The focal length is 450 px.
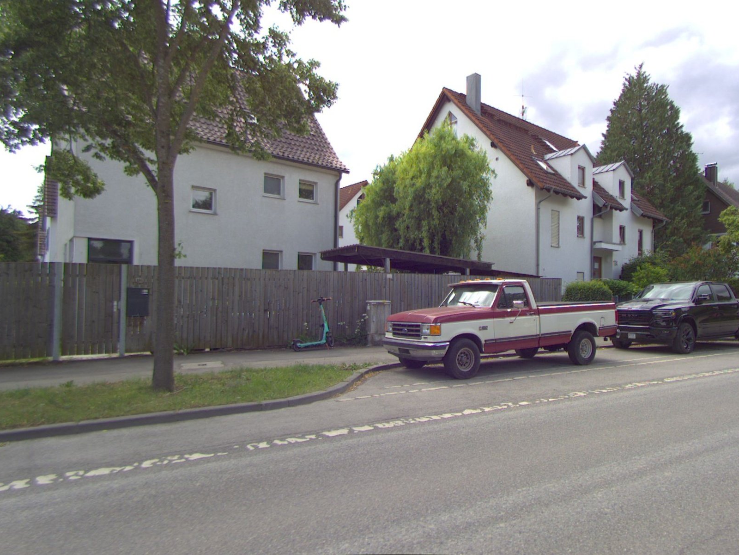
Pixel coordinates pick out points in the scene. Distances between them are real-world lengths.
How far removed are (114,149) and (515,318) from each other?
7862mm

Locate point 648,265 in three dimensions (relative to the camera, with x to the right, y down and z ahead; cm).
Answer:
(1218, -49, 1910)

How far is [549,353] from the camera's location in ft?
36.6

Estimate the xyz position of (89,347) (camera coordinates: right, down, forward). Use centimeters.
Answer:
(-571, 137, 972)

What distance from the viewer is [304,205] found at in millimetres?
17763

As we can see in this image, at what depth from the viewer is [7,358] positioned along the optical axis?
9.17 metres

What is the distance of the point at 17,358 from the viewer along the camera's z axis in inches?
367

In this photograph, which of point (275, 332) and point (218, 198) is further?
point (218, 198)

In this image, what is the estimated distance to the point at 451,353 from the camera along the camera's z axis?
8075 mm

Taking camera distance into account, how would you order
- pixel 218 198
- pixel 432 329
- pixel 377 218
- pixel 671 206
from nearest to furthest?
pixel 432 329
pixel 218 198
pixel 377 218
pixel 671 206

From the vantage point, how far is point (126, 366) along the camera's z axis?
29.2ft

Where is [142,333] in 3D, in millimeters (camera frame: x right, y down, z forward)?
(-4876, 1158, 10146)

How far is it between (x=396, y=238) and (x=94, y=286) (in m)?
11.5

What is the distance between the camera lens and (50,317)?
31.0ft

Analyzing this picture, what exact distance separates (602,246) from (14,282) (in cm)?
2430

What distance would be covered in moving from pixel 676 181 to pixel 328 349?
32857 millimetres

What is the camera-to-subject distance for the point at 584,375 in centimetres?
799

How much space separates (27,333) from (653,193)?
3575cm

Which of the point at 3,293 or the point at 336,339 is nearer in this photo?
the point at 3,293

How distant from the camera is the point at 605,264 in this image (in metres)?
24.1

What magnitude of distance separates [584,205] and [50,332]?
22.0 meters

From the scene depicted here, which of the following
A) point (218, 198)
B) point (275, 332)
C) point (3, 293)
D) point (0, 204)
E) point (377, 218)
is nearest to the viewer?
point (3, 293)
